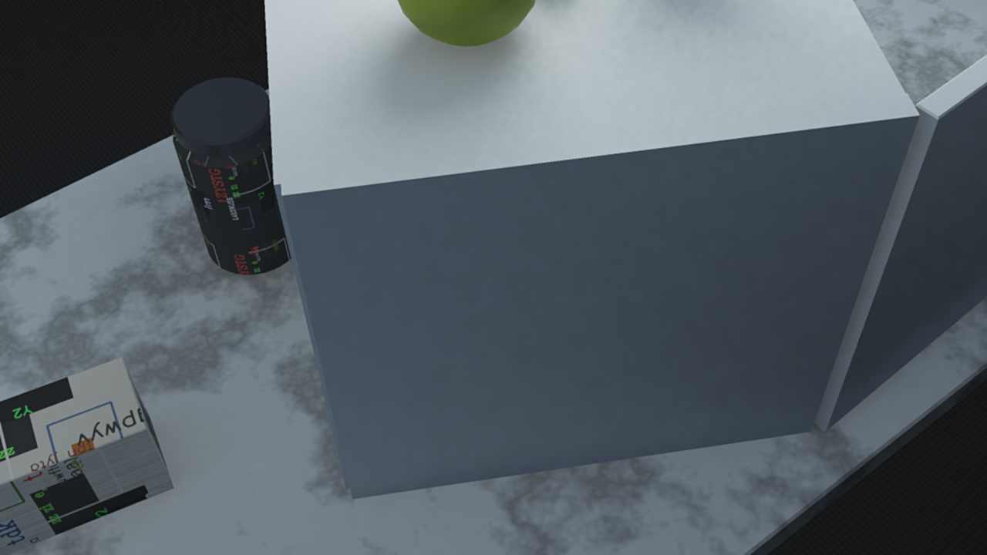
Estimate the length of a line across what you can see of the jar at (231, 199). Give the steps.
Actual size ≈ 15.0 cm
Edges: (215, 78), (242, 274)
Size in the image = √((242 - 215)² + (274 - 78)²) = 198 px
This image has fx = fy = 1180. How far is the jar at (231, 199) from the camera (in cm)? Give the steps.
Depth = focal length · actual size / size in the image = 1180 · 15.0 / 198 = 89.4 cm
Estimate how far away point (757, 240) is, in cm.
63.6
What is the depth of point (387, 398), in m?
0.697
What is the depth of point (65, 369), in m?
0.851
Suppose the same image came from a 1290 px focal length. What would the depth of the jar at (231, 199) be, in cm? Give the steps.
Depth = focal length · actual size / size in the image = 1290 · 15.0 / 198 = 97.7 cm
